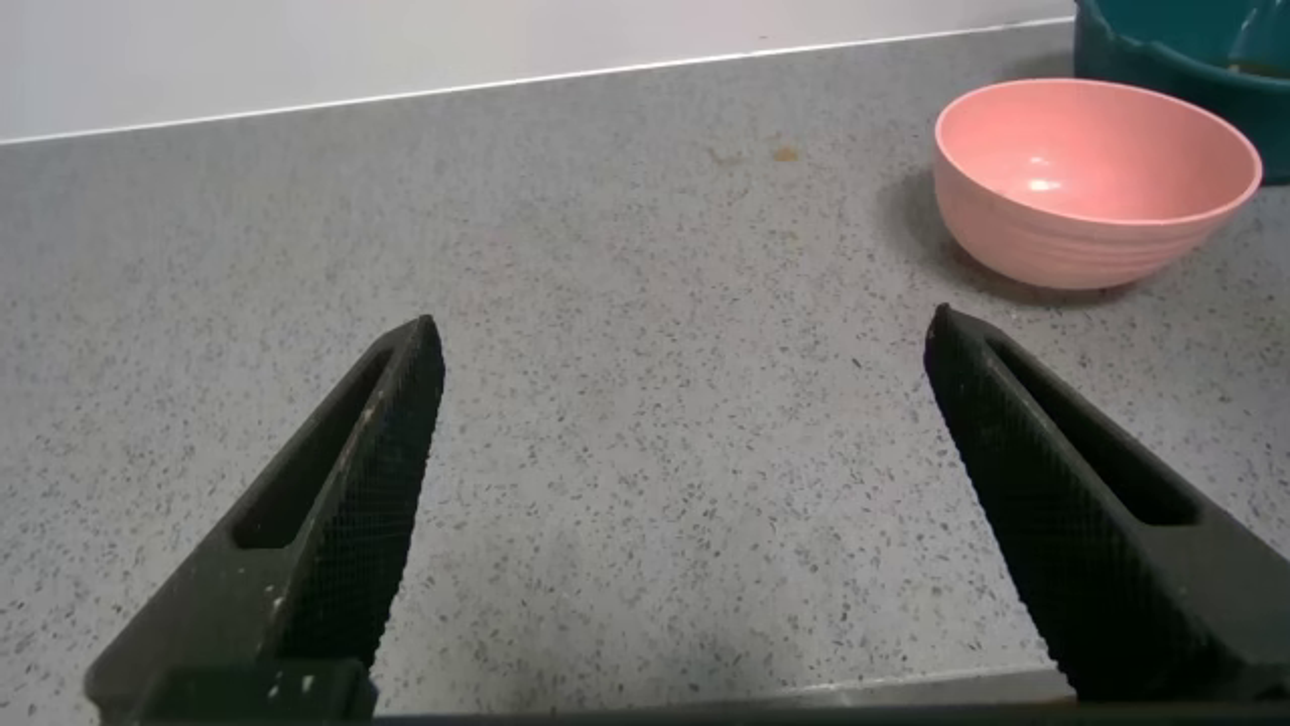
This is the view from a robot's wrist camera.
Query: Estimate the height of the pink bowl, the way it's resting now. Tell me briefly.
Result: It stands 6.8 centimetres high.
